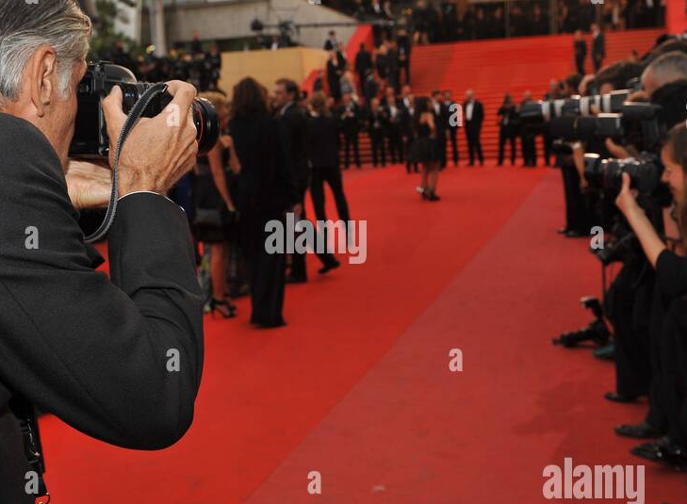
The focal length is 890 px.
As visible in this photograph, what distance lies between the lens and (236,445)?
4.05 metres

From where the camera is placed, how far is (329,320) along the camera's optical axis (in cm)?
638

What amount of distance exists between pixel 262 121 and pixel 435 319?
1.85 meters

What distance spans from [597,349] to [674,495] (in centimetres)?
190

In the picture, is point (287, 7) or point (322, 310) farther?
point (287, 7)

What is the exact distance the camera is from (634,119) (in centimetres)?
350

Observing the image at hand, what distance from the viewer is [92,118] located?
1187mm

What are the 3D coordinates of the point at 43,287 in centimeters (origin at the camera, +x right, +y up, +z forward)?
(-30, -4, 87)

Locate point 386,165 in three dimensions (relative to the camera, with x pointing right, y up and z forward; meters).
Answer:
(0.90, 1.80, 18.69)

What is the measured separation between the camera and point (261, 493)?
3.53 m

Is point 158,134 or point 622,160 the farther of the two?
point 622,160

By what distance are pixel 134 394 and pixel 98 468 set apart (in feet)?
10.3

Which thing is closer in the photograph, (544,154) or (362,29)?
(544,154)

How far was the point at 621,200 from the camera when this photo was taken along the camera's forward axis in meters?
3.00

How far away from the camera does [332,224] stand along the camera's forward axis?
981 cm

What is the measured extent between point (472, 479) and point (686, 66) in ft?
6.52

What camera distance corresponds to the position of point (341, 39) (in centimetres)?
2606

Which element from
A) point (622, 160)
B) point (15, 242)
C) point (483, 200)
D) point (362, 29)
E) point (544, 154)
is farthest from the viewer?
point (362, 29)

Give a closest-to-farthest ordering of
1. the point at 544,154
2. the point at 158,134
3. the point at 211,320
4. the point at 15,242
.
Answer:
1. the point at 15,242
2. the point at 158,134
3. the point at 211,320
4. the point at 544,154

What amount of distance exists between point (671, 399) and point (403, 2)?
30.1 m

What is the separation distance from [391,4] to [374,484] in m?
30.1

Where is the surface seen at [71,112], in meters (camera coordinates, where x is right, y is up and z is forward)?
(-0.35, 0.18, 1.14)

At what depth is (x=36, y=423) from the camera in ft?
3.59
